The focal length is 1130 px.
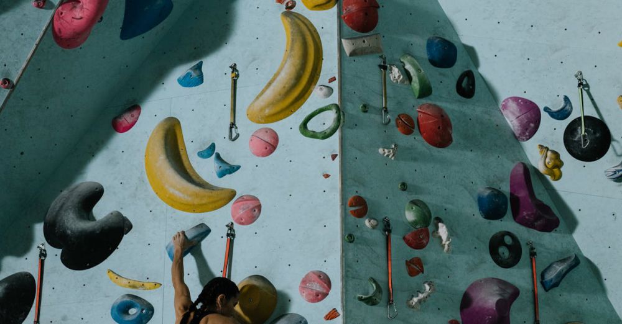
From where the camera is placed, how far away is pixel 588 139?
7.57 meters

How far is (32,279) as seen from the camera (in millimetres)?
7664

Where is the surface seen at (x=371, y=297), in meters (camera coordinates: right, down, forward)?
(0.36, 0.81, 6.73)

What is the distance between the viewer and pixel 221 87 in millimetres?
7395

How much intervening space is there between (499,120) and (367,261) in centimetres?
150

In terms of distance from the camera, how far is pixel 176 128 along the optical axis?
7.49 meters

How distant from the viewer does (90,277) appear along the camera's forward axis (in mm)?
7512

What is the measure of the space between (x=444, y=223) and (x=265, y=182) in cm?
116

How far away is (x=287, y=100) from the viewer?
23.3 feet

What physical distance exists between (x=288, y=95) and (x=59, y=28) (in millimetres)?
1548

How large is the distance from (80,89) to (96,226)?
0.93 metres

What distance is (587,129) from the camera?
7.59m

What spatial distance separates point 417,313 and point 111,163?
2.33m

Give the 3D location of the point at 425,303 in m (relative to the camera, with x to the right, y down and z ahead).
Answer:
(0.71, 0.88, 6.99)

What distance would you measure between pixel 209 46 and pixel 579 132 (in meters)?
2.55

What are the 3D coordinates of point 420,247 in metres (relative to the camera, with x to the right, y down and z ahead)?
(0.68, 0.54, 7.02)

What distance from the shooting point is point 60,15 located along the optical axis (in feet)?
23.8

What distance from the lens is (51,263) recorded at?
7.64 m
